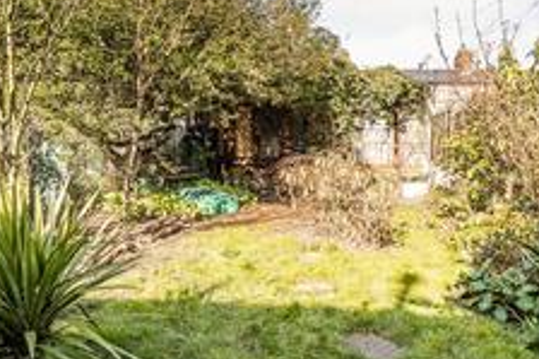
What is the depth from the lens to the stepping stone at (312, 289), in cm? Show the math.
Opposite edges: (294, 287), (334, 288)
Actual span across the line of sight ~ 36.6 cm
Span in pixels = sqrt((334 - 294)**2 + (288 - 287)**2) = 40 px
Focal length ~ 510 px
Distance from the camera = focal length * actual span / span in pixels = 510 * 36.6 / 40 = 466.6 cm
